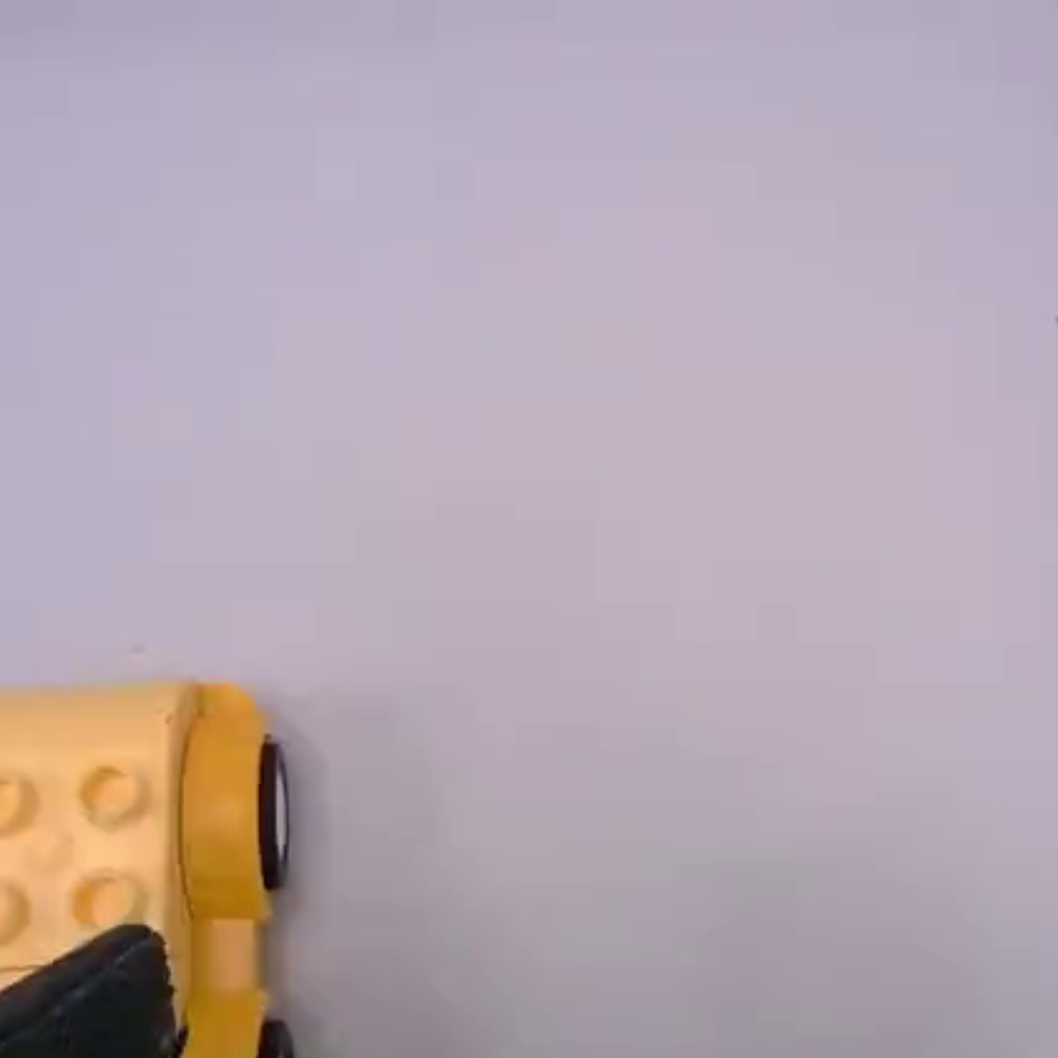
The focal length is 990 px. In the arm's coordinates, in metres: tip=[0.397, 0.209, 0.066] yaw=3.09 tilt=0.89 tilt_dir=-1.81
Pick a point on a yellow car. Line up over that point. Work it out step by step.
Yellow car: at (51, 818)
Where the gripper would land: (528, 1013)
Error right in the image ~ -0.076 m
Error up in the image ~ 0.025 m
Image right, in the arm's axes = (cos(yaw), sin(yaw)) = (cos(3.09), sin(3.09)) = (-0.999, 0.052)
Image up, in the arm's axes = (-sin(yaw), cos(yaw)) = (-0.052, -0.999)
Move = error right * image right + error up * image up = -0.076 * (-0.999, 0.052) + 0.025 * (-0.052, -0.999) = (0.075, -0.029) m
Goal = tip + move = (0.397, 0.209) + (0.075, -0.029) = (0.472, 0.180) m
Length of the move = sqrt(0.075**2 + (-0.029)**2) = 0.080 m
Already lined up (within 0.02 m)? 0.080 >= 0.02, so no
